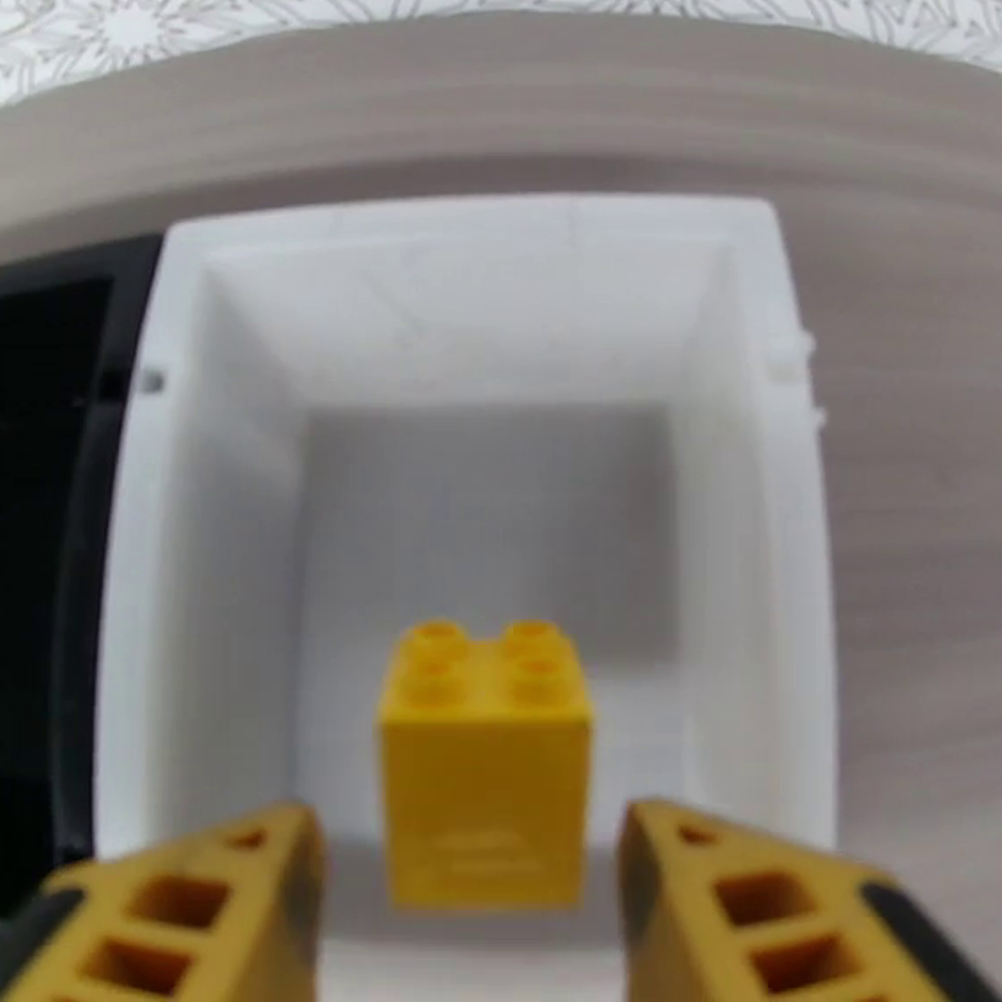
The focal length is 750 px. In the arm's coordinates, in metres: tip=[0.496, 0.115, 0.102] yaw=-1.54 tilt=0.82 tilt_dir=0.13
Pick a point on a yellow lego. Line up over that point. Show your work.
Yellow lego: at (482, 723)
Going straight down, the gripper lands at: (497, 836)
Gap right in the picture: about -0.001 m
Gap up in the picture: about 0.016 m
Picture right, in the arm's axes = (cos(yaw), sin(yaw)) = (cos(-1.54), sin(-1.54)) = (0.031, -1.000)
Picture up, in the arm's axes = (-sin(yaw), cos(yaw)) = (1.000, 0.031)
Move = gap right * picture right + gap up * picture up = -0.001 * (0.031, -1.000) + 0.016 * (1.000, 0.031) = (0.016, 0.001) m
Target = tip + move = (0.496, 0.115) + (0.016, 0.001) = (0.512, 0.116) m
Distance to move = sqrt(0.016^2 + 0.001^2) = 0.016 m
Lined up already (within 0.02 m)? 0.016 < 0.02, so yes
